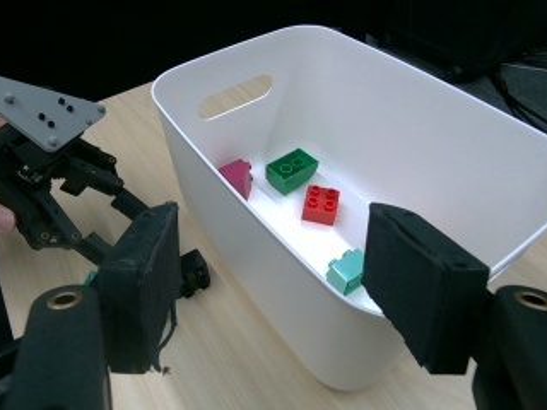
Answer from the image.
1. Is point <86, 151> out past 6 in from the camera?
Yep.
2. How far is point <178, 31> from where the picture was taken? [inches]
Approx. 34.4 in.
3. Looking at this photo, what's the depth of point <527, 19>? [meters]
Approx. 1.621 m.
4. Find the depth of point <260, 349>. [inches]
Approx. 11.7 in.
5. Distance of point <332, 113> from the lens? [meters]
Approx. 0.383 m.
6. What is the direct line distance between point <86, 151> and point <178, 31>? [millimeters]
Approx. 688 mm.
